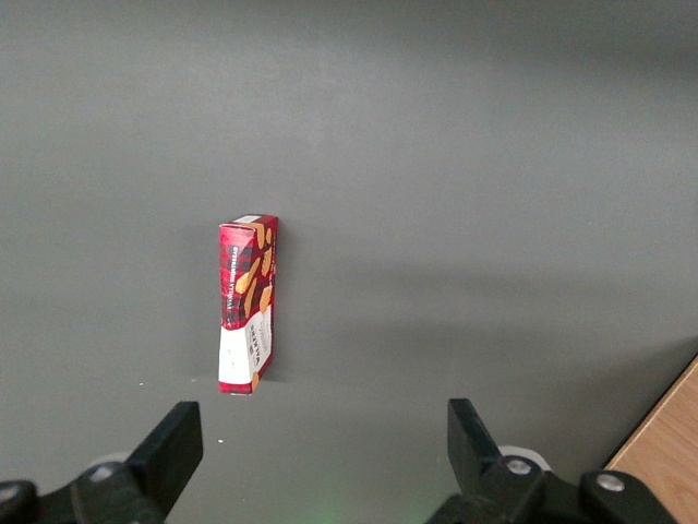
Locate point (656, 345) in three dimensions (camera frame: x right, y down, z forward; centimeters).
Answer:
(41.1, 10.5, 56.8)

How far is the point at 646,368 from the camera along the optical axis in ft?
1.899

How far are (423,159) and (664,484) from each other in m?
0.522

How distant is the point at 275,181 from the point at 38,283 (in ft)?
1.136

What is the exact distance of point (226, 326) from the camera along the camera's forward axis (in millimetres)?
478

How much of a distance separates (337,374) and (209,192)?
295mm

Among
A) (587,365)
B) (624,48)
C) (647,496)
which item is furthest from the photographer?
(587,365)

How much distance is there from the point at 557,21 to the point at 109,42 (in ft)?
1.669

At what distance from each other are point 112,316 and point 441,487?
54.9 cm

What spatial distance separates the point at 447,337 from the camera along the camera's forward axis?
57.3 cm

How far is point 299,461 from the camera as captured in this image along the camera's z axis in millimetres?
628

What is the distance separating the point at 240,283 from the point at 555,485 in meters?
0.389

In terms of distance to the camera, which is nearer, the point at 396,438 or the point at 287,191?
the point at 287,191

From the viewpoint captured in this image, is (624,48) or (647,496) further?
(624,48)

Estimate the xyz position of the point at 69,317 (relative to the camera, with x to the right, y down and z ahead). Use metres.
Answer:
(-0.382, 0.067, 0.568)

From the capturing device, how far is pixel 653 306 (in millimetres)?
555

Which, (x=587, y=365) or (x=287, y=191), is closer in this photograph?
(x=287, y=191)

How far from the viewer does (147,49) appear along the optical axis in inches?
19.05

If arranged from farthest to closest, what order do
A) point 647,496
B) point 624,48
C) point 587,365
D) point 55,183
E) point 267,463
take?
point 267,463 > point 587,365 > point 55,183 > point 624,48 > point 647,496

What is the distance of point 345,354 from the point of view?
1.905 feet

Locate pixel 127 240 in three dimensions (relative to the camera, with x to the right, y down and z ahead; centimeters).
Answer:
(-28.8, -3.5, 53.9)

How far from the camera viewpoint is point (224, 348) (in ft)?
1.606

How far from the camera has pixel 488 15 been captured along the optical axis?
0.469 meters
